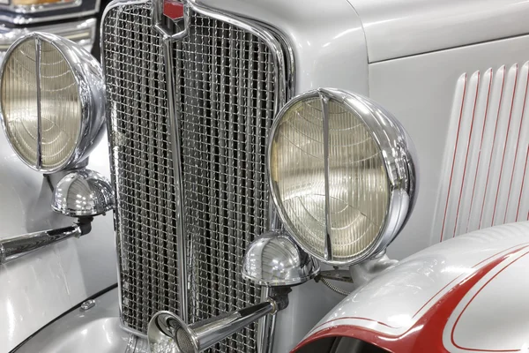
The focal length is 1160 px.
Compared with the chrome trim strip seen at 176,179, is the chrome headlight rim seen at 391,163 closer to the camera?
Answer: Yep
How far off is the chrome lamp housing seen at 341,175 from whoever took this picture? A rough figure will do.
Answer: 1.7 m
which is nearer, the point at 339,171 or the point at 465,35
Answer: The point at 339,171
